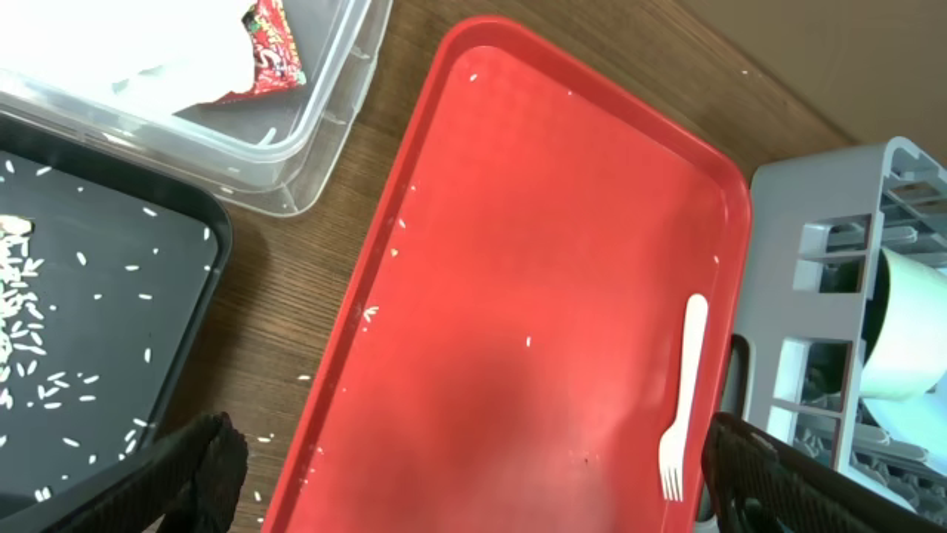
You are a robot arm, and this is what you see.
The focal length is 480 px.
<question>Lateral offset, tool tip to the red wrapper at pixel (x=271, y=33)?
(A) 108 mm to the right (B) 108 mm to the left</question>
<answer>(B)</answer>
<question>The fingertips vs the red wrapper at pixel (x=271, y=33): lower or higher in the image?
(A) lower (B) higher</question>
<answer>(A)</answer>
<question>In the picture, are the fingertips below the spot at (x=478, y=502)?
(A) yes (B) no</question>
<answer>(B)</answer>
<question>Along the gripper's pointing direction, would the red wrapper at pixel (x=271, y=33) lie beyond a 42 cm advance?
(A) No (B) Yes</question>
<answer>(A)</answer>
